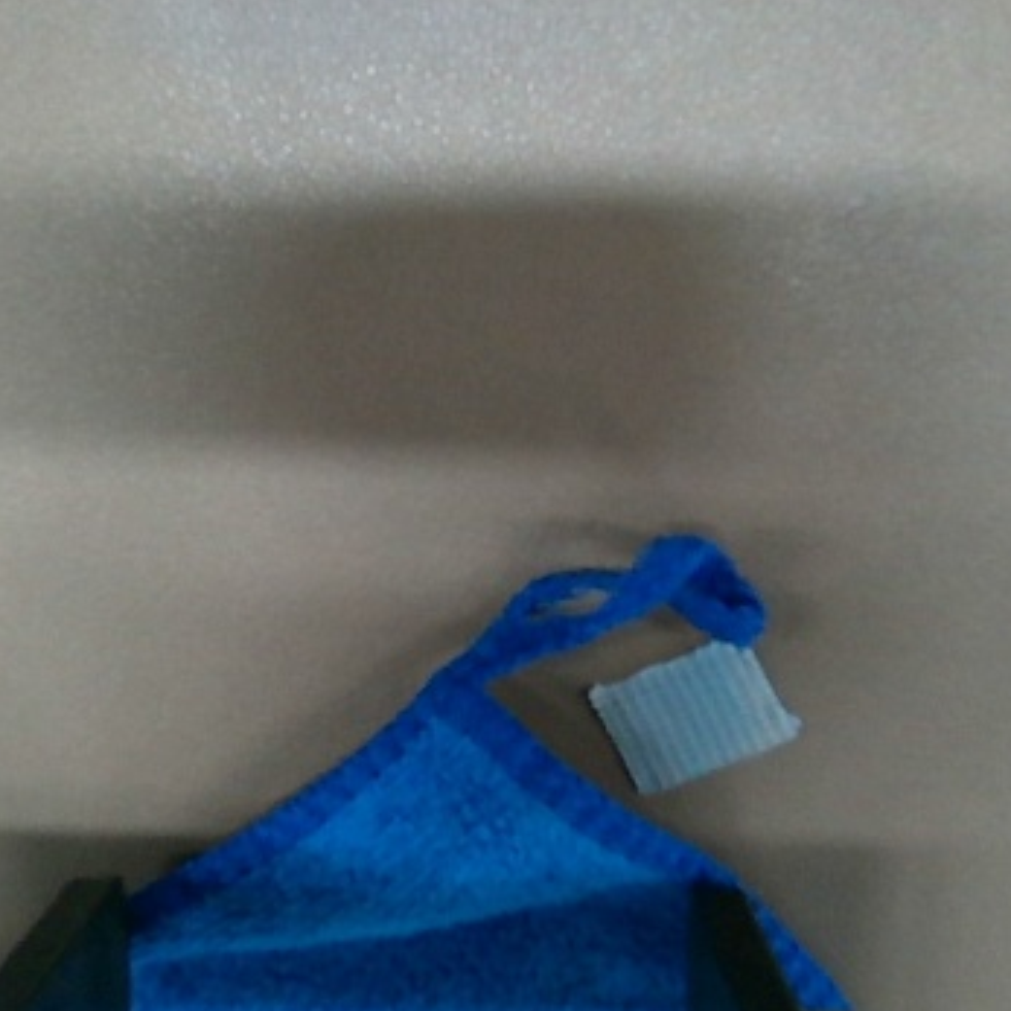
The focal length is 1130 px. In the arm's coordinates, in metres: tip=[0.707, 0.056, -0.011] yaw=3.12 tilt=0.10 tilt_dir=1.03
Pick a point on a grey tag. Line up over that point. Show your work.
Grey tag: pixel (694, 715)
Spot straight below the gripper: (416, 925)
Gap right in the image ~ 0.038 m
Gap up in the image ~ 0.036 m
Image right, in the arm's axes = (cos(yaw), sin(yaw)) = (cos(3.12), sin(3.12)) = (-1.000, 0.022)
Image up, in the arm's axes = (-sin(yaw), cos(yaw)) = (-0.022, -1.000)
Move = gap right * image right + gap up * image up = 0.038 * (-1.000, 0.022) + 0.036 * (-0.022, -1.000) = (-0.039, -0.035) m
Goal = tip + move = (0.707, 0.056) + (-0.039, -0.035) = (0.668, 0.021) m
Distance to move = sqrt((-0.039)**2 + (-0.035)**2) = 0.052 m
Lined up before moving (within 0.02 m)? 0.052 >= 0.02, so no
